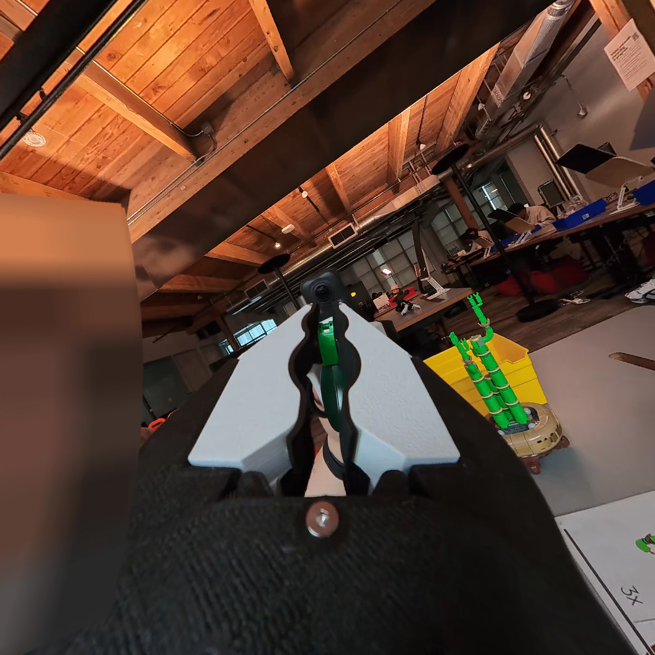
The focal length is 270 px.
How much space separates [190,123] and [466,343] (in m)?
3.551

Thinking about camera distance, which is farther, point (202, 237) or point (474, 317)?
point (474, 317)

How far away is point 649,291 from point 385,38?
2979mm

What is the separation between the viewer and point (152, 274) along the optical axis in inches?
130.15

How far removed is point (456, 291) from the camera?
70.83 inches

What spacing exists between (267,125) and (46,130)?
1788 mm

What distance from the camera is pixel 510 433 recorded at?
0.379 meters

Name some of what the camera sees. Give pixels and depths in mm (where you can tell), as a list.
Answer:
- green bamboo model [496,382]: 379 mm
- yellow bin [510,358]
- printed instruction sheet [620,567]: 234 mm

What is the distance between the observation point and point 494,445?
0.067 m

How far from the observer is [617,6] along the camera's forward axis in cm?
213.6

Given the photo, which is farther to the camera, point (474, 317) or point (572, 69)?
point (572, 69)

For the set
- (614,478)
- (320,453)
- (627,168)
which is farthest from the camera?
(627,168)

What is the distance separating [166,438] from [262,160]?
3323 mm

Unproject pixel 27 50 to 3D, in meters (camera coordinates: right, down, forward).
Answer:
(-1.588, -1.466, 1.453)

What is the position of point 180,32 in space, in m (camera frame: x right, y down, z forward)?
(-1.096, -2.209, 2.056)

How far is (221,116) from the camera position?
111.70 inches

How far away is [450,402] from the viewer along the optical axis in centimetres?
7.9

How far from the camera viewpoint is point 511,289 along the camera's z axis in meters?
4.055
